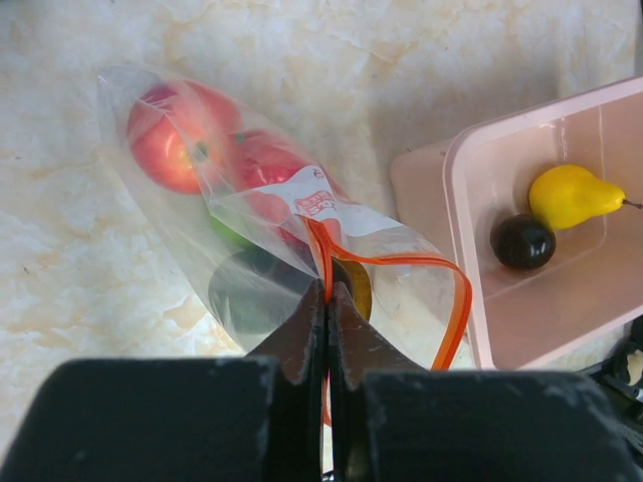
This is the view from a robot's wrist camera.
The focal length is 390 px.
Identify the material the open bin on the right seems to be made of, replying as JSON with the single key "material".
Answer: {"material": "plastic"}
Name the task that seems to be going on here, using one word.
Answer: Bagging
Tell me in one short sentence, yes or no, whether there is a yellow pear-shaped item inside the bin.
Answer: Yes, there is a yellow pear-shaped item in the bin.
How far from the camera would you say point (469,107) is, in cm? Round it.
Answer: Roughly 43 centimetres from the viewpoint.
